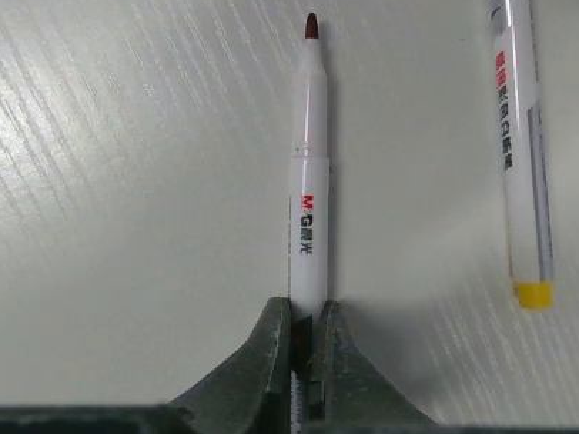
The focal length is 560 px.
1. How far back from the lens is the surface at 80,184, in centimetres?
14.7cm
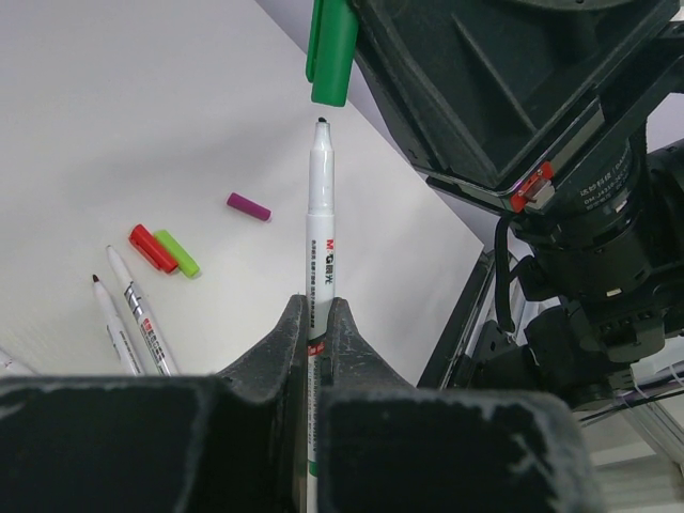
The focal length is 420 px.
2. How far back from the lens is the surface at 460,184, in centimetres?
16.7cm
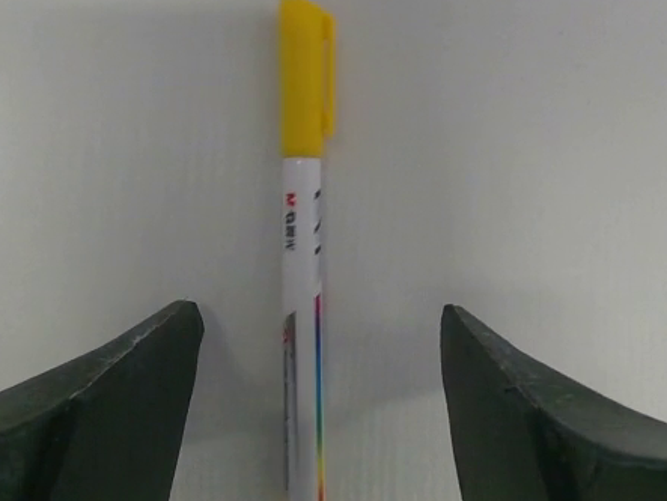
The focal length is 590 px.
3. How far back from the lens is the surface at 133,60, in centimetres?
15.1cm
